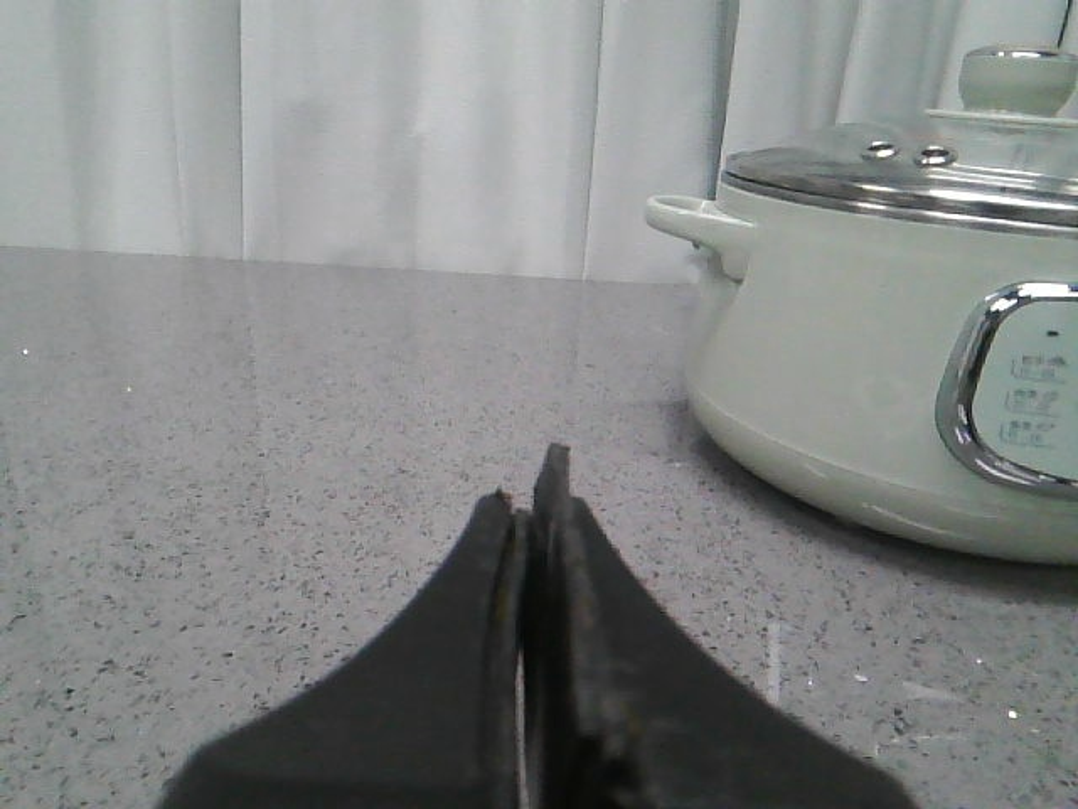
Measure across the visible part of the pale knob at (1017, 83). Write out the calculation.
Real span ≈ 2.7 cm
Edges: (1016, 113), (1019, 45)
Apparent span = √((1019 - 1016)² + (113 - 45)²) = 68 px
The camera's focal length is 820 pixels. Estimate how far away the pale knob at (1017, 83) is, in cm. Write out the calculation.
Depth = focal length · real span / apparent span = 820 · 2.7 / 68 = 32.6 cm
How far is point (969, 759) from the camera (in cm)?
22.8
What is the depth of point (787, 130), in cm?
74.3
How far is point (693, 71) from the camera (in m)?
0.728
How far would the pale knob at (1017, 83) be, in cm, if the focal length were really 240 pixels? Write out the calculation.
Depth = focal length · real span / apparent span = 240 · 2.7 / 68 = 9.5 cm
